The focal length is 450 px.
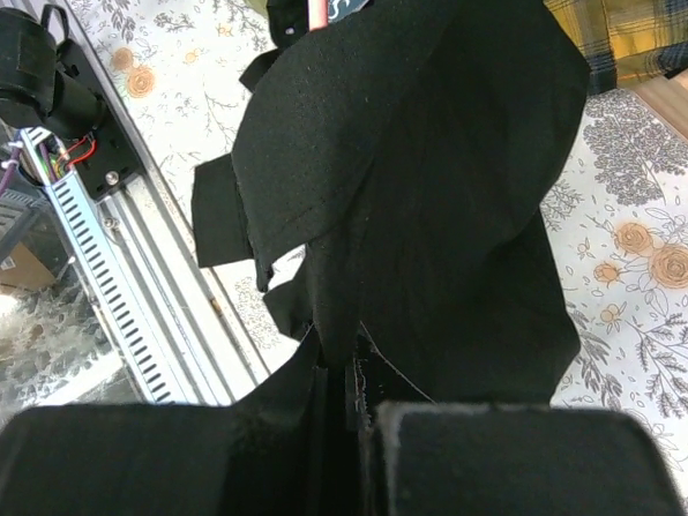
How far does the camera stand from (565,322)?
15.34 inches

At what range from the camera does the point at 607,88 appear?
1.285 feet

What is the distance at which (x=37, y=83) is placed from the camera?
1.321ft

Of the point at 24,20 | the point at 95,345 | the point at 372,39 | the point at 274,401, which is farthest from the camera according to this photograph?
the point at 95,345

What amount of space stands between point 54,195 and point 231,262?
23.7 centimetres

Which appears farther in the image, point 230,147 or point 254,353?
point 230,147

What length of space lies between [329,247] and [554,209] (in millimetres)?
377

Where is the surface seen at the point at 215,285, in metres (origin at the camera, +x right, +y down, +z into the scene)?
(-0.134, 0.029, 0.470)

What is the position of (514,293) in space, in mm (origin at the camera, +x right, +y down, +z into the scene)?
(145, 31, 386)

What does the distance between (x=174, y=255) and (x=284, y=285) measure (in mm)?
133

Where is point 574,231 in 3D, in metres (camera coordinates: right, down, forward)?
(0.211, -0.024, 0.414)

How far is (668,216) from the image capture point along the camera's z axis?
402 mm

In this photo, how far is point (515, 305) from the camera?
15.09 inches

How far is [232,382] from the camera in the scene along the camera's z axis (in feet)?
1.490

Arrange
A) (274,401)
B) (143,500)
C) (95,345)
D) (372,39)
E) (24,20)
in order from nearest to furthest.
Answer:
(143,500) → (274,401) → (372,39) → (24,20) → (95,345)

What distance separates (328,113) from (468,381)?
0.312m

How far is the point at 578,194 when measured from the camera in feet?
1.370

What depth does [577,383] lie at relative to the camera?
39.8cm

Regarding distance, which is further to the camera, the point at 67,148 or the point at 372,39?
the point at 67,148

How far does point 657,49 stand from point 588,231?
0.500 ft

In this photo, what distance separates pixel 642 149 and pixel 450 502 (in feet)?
1.577

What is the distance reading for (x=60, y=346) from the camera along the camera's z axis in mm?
493
